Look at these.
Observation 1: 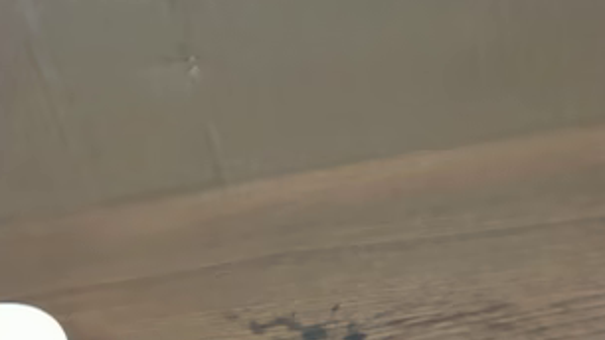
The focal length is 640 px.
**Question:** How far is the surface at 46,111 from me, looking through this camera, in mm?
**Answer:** 638 millimetres.

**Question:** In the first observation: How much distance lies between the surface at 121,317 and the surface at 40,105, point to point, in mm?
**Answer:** 267 millimetres.

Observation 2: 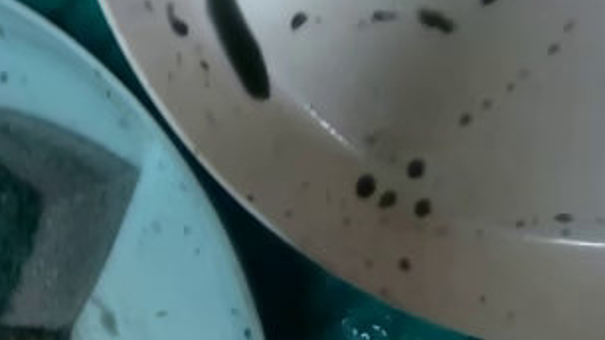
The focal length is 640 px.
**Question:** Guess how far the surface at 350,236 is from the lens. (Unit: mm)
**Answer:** 121 millimetres.

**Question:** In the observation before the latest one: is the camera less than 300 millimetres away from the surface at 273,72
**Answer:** No.

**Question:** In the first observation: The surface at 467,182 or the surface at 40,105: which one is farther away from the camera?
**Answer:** The surface at 40,105.

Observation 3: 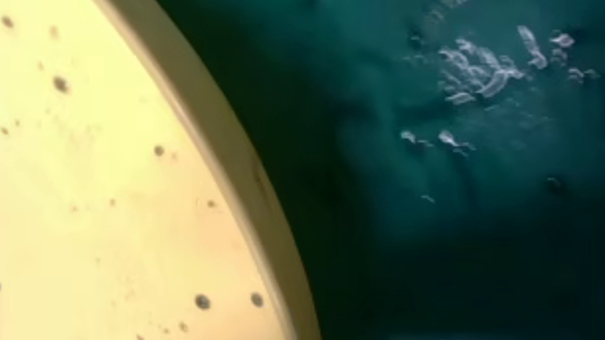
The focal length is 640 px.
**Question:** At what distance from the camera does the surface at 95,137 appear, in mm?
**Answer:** 105 millimetres.

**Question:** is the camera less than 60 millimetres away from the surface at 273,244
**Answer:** No.

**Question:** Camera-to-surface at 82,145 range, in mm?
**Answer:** 107 millimetres.

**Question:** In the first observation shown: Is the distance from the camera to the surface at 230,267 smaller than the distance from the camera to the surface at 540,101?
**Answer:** Yes.

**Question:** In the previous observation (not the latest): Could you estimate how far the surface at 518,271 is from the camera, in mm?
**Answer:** 118 millimetres.

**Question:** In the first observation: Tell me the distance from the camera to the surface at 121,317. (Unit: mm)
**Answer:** 473 millimetres.

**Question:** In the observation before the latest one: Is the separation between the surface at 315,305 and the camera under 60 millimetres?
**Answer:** No.

